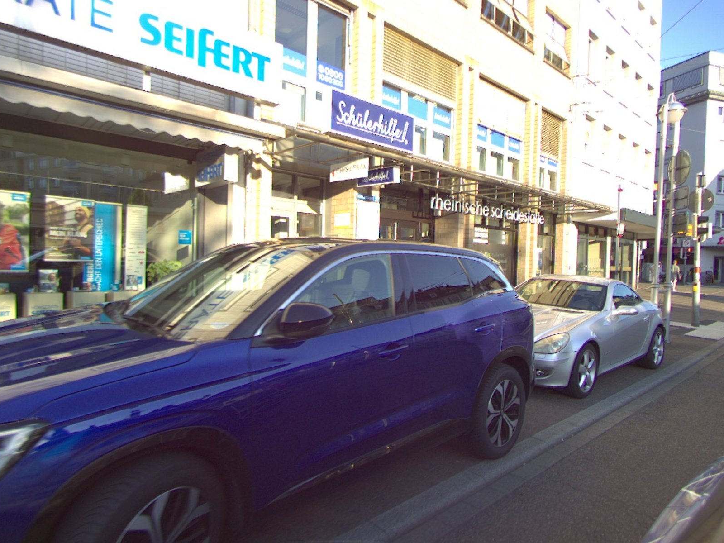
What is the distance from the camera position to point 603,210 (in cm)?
1605

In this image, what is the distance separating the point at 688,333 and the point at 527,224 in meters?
5.52

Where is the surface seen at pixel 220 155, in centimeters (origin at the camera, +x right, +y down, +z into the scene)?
(-200, -157, 621)

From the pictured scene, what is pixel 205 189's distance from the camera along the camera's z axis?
694 cm

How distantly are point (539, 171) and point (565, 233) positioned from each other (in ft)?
9.43

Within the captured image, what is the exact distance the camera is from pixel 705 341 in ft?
29.7

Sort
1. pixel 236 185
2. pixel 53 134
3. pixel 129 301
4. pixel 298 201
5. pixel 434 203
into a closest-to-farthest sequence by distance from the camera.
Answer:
pixel 129 301, pixel 53 134, pixel 236 185, pixel 298 201, pixel 434 203

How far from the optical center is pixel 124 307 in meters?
2.65

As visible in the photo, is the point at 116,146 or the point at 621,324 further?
the point at 116,146

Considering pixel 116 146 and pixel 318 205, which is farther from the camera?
pixel 318 205

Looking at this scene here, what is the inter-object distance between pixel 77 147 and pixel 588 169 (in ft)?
55.7

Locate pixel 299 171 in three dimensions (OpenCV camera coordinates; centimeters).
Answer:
(-132, -203, 936)

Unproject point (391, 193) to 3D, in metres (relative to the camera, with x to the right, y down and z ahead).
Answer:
(0.87, -2.24, 13.55)

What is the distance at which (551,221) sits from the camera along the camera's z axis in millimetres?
16738

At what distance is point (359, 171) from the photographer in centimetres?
768

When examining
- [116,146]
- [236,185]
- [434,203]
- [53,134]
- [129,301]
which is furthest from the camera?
[434,203]

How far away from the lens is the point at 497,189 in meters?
12.9

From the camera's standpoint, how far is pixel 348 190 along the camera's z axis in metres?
9.37

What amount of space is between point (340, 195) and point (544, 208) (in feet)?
30.1

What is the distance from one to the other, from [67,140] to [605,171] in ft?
61.8

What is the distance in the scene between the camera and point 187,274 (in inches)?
118

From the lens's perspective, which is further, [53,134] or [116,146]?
[116,146]

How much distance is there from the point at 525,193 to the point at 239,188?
8217mm
